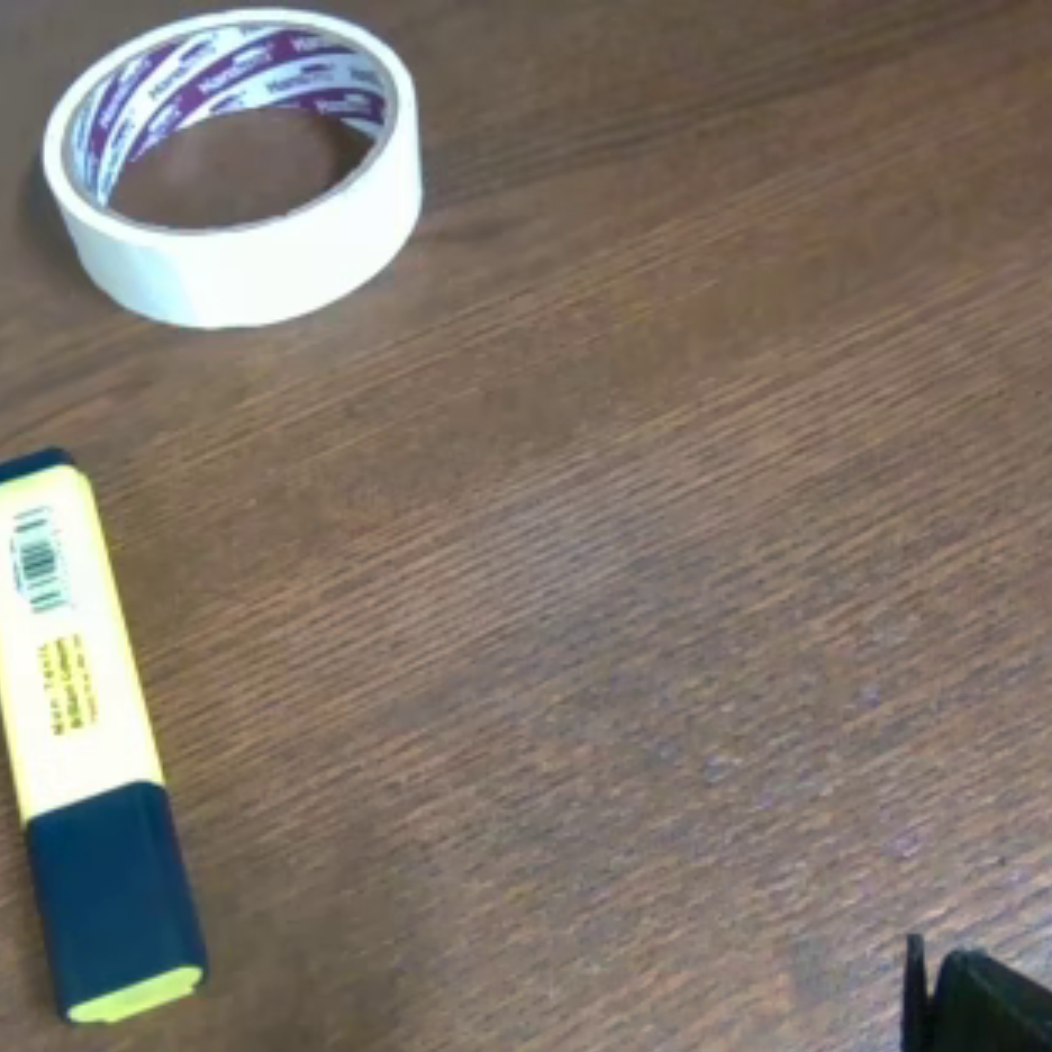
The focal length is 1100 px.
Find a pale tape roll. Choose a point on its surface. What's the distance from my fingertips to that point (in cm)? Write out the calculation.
Where the fingertips would meet: pixel (382, 1004), depth: about 9.5 cm
Pale tape roll: pixel (241, 62), depth: about 29.0 cm
Ahead = object depth - fingertip depth = 29.0 - 9.5 = 19.5 cm
Right of the fingertips: about -3.8 cm
Down from the fingertips: about -17.9 cm
Distance = sqrt(ahead^2 + right^2 + down^2) = sqrt(19.5^2 + (-3.8)^2 + (-17.9)^2) = 26.7 cm
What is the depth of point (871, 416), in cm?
23.1
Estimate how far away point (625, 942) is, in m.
0.181
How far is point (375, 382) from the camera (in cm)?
24.8
